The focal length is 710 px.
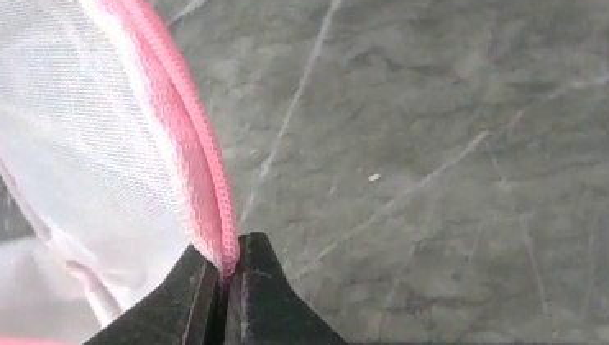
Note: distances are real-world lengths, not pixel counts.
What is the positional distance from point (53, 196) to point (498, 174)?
0.157 metres

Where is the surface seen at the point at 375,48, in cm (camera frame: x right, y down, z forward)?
(2.9, -5.2, 30.0)

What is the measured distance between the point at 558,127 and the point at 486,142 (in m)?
0.026

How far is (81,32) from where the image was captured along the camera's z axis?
14.6cm

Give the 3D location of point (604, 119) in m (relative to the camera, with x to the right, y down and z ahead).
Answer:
(0.104, -0.019, 0.253)

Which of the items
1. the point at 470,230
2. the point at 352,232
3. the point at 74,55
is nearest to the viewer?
the point at 74,55

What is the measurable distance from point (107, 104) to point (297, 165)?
15.4cm

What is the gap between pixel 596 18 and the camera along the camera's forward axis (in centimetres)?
26.2

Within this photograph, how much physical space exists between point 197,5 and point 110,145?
201 millimetres

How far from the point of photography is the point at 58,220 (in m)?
0.205

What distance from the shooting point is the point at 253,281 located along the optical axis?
0.109 m

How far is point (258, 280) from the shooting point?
11.1 cm

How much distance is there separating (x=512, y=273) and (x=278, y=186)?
0.337ft

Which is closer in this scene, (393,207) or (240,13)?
(393,207)

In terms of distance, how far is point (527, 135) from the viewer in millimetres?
264

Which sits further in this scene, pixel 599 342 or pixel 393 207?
pixel 393 207

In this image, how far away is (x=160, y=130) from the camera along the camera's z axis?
12.5cm

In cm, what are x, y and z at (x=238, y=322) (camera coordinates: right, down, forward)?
(-0.9, 2.0, 9.4)

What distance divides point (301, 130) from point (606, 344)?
0.466 feet

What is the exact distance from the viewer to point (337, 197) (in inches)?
11.51

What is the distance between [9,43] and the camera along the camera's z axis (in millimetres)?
172

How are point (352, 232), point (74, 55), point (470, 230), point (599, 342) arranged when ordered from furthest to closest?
point (352, 232) → point (470, 230) → point (599, 342) → point (74, 55)
